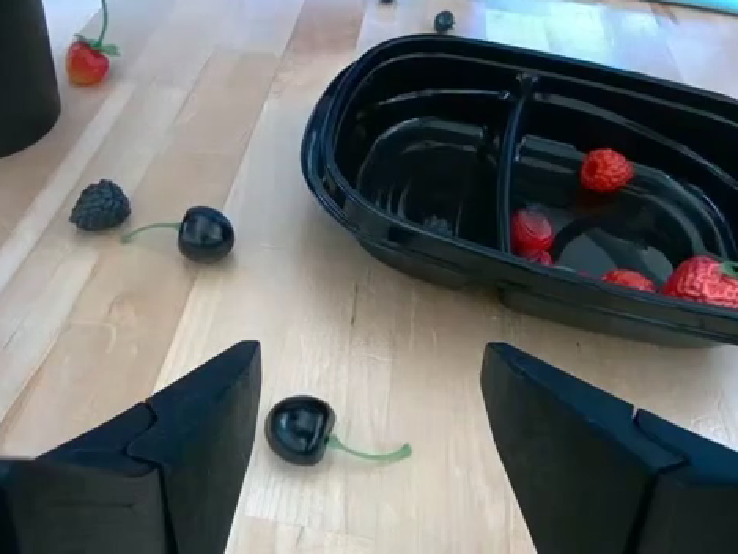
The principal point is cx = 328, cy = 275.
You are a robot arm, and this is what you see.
Operator: In m, how far is the knobbly blackberry from the fingertips along x, y and z, given camera axes x right, y up, z backward? Positive values mean it lies in that axis's positive direction from the fingertips.
Robot: [-0.117, 0.052, -0.128]
Operator: Describe the dark cherry's position with the gripper's fingertips as the reference point: three values x, y, z in m, camera axes x right, y up, z backward.
Robot: [-0.021, -0.035, -0.070]
